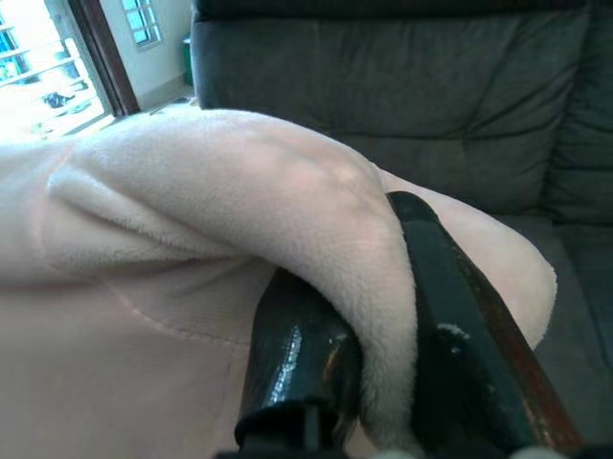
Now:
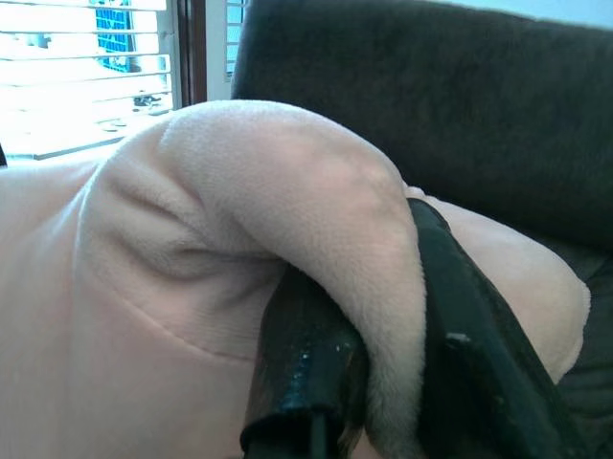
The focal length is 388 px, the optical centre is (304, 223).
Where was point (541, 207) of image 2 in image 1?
out of view
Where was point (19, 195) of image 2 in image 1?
out of view
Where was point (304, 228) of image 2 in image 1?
moved
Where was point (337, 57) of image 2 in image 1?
out of view
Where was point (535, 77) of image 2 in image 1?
out of view
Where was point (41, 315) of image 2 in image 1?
out of view
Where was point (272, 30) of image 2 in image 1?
out of view
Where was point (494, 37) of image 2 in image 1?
out of view
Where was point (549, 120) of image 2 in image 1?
out of view
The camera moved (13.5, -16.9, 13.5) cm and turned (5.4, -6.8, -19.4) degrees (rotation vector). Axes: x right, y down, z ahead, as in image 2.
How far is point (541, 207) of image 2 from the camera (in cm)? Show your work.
Same point in image 1: out of view, so can't triangulate
Estimated depth ~ 41.7 cm
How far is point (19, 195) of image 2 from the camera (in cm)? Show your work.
Same point in image 1: out of view, so can't triangulate
Estimated depth ~ 12.7 cm
